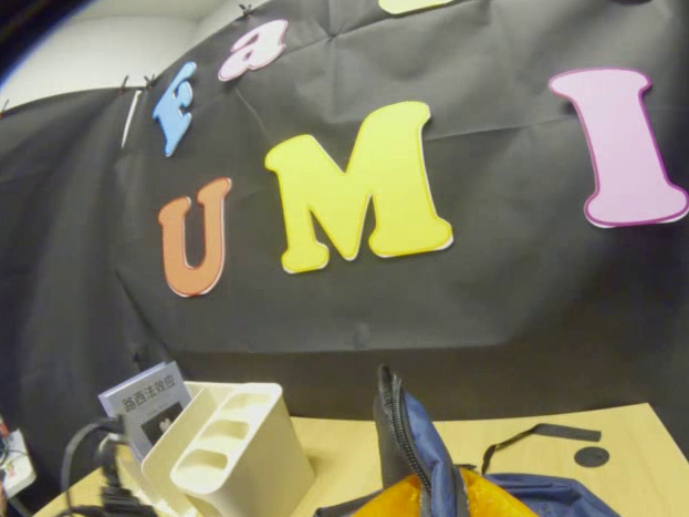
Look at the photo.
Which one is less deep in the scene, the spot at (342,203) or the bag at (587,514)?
the bag at (587,514)
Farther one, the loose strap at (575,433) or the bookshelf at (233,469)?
the loose strap
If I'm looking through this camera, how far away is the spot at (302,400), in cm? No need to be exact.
about 72 cm
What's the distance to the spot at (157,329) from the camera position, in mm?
about 1020 mm
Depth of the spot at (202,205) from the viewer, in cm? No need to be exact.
about 88 cm
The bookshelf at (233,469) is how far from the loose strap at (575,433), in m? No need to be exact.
about 0.51 m
